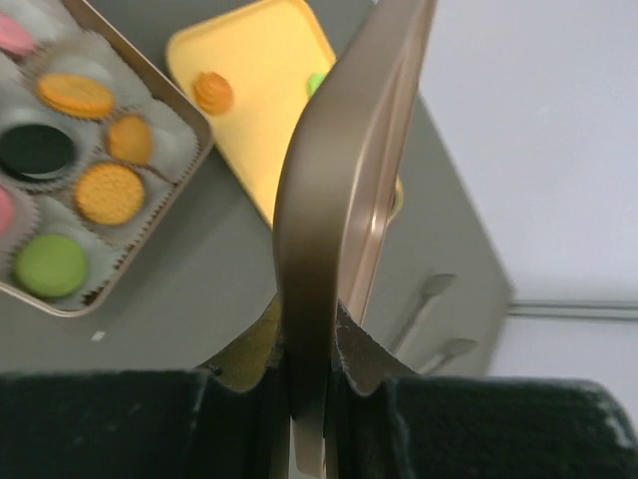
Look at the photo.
Which has more distance from the camera: the small round cookies at column 108, row 193 or the point at column 617, row 140?
The point at column 617, row 140, it's more distant.

Which has more distance from the camera: the brown metal lid at column 329, row 200 or the brown metal box at column 195, row 128?
The brown metal box, it's more distant.

Which has more distance from the camera: the point at column 216, row 391 or the point at column 51, row 83?
The point at column 51, row 83, it's more distant.

Which has more distance from the camera: the point at column 159, row 343 or the point at column 492, row 48?
The point at column 492, row 48, it's more distant.

The small round cookies at column 108, row 193 to the brown metal lid at column 329, row 200, how far?
Looks like 27.7 cm.

I'm checking: the point at column 68, row 261 further than 20 cm from the camera? (Y/N)
Y.

Quick one: depth of the point at column 125, row 118?
Roughly 30.7 cm.

